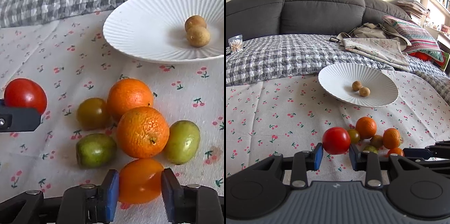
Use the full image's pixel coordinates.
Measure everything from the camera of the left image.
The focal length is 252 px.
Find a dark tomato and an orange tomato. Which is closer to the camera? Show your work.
Dark tomato: at (92, 113), depth ≈ 22.6 cm
Orange tomato: at (139, 179), depth ≈ 16.3 cm
Depths: 16.3 < 22.6
Answer: orange tomato
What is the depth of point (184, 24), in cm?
29.7
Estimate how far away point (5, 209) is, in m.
0.07
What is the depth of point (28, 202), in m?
0.08
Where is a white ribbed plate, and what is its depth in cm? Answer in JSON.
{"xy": [139, 30], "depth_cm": 31.7}
